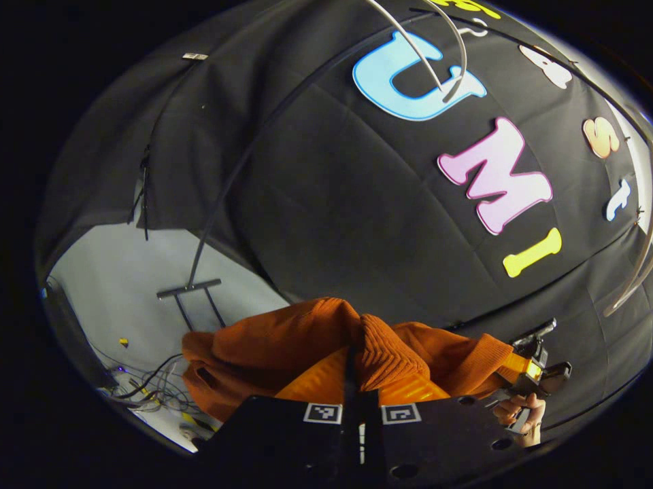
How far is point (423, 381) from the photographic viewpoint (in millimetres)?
77

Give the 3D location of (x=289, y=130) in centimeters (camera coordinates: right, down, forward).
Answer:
(-12.1, -37.5, 54.9)

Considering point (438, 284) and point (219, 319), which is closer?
point (438, 284)

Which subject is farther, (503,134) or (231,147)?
(231,147)

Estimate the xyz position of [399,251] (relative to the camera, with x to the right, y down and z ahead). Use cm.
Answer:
(24.4, 2.7, 69.7)

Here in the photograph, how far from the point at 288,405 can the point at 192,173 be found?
37.85 inches

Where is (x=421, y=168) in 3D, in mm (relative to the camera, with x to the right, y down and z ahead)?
(252, -242, 521)

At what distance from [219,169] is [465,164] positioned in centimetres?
84.8

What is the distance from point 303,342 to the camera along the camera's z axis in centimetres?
15.2

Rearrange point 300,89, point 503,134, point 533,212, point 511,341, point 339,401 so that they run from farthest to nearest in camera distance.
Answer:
point 511,341 → point 533,212 → point 503,134 → point 300,89 → point 339,401

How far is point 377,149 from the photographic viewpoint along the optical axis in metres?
0.526

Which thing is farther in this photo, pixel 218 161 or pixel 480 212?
pixel 218 161

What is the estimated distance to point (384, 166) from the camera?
0.552 meters

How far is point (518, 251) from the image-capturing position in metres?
0.546

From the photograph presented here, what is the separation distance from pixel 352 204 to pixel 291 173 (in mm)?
223

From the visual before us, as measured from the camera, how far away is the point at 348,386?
8.4cm

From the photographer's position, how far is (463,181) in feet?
1.640

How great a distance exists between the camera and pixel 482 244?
58.3cm

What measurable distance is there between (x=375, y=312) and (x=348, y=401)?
910mm

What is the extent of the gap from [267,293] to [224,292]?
0.230 metres

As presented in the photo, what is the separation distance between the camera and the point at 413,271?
2.376ft

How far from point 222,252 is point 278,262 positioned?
15.48 inches

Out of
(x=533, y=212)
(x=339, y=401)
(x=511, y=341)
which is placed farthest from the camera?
(x=511, y=341)
